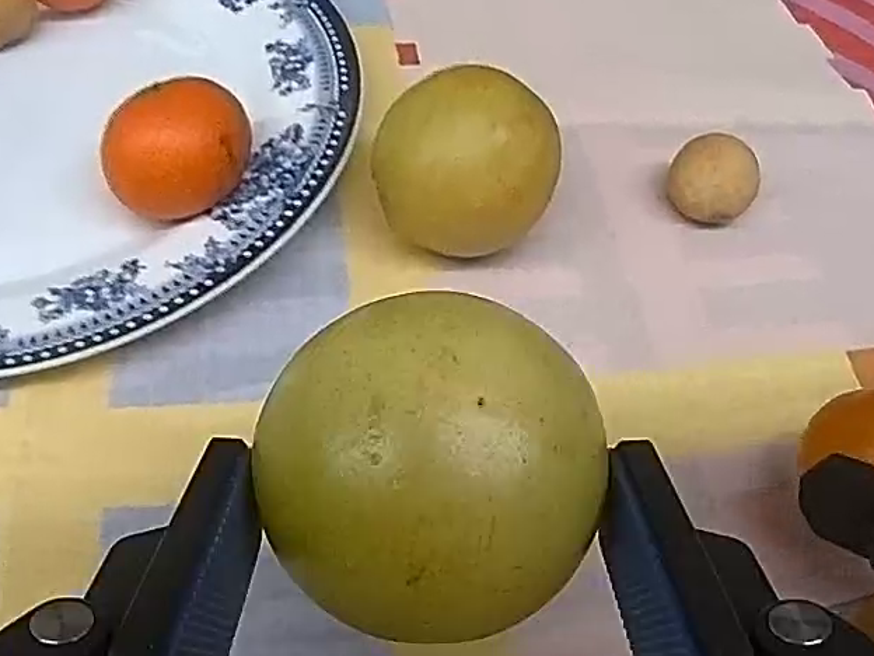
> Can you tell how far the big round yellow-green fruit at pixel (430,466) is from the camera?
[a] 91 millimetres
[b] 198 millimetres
[a]
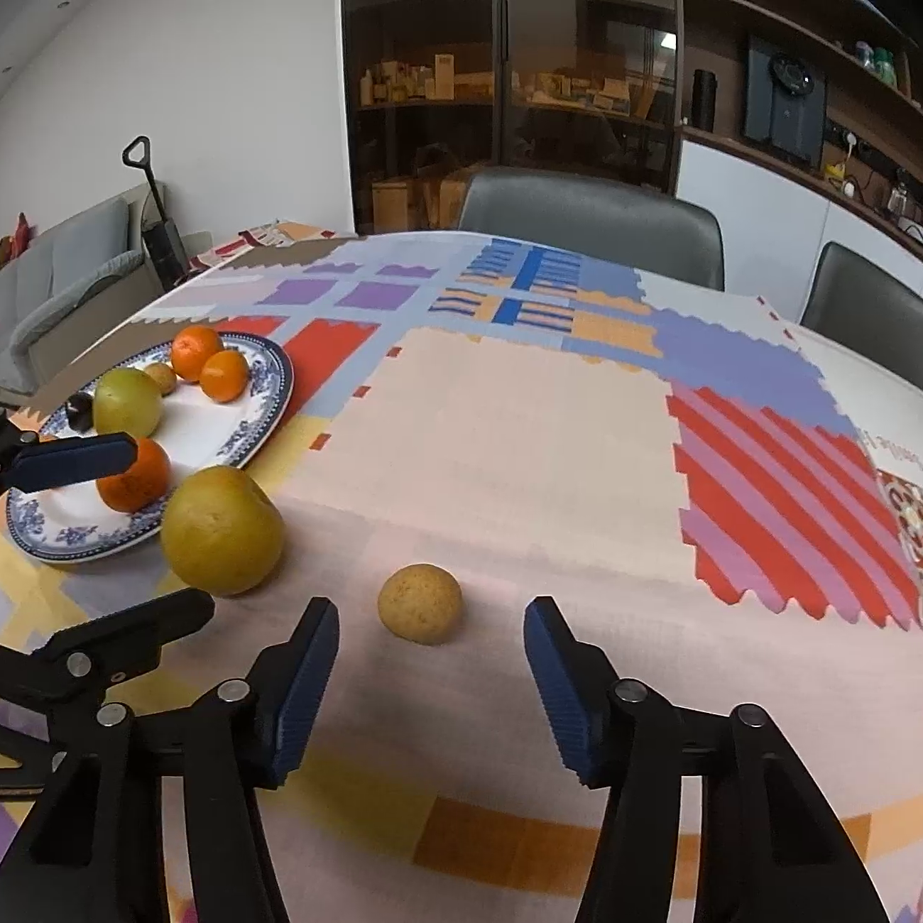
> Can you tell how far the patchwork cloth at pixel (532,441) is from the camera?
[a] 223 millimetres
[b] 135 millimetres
[a]
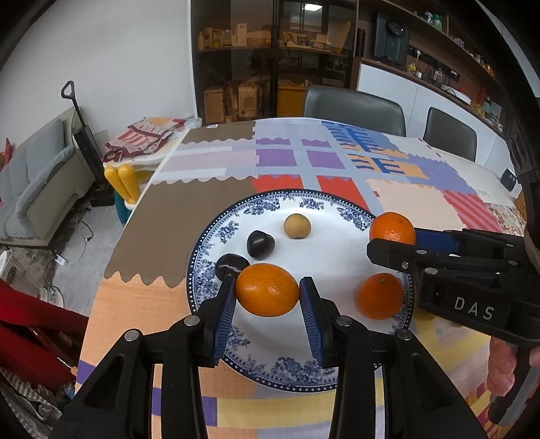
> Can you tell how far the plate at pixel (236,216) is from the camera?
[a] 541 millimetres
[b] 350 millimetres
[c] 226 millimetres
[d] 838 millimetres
[c]
